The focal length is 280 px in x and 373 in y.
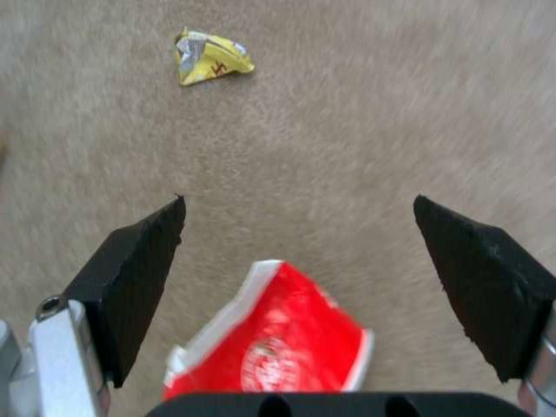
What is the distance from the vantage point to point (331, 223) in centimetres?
31.0

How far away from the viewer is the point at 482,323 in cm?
8.6

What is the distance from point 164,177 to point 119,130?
91 millimetres

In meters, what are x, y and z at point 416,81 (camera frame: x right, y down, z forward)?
(0.188, -0.128, 0.380)

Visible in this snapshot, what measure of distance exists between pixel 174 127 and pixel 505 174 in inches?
15.88

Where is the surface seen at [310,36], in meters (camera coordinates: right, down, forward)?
(0.048, -0.191, 0.419)

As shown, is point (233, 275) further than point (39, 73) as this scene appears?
No

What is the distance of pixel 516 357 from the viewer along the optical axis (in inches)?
2.94

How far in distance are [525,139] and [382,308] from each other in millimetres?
250

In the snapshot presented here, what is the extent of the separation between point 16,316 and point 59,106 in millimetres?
217

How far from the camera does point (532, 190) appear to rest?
0.31m

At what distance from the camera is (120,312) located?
0.257 ft

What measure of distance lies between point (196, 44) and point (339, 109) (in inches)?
8.12

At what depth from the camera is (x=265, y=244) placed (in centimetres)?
30.5

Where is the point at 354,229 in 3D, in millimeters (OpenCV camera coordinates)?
(83, 17, 307)

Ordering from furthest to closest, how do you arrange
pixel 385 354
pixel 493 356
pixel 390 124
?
pixel 390 124 > pixel 385 354 > pixel 493 356

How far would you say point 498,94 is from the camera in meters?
0.37

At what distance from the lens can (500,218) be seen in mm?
304

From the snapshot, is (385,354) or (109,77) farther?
(109,77)

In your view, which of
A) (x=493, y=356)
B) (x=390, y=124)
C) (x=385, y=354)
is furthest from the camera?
(x=390, y=124)

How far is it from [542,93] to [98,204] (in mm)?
566

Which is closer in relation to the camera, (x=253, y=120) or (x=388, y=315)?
(x=388, y=315)

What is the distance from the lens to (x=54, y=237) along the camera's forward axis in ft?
1.04
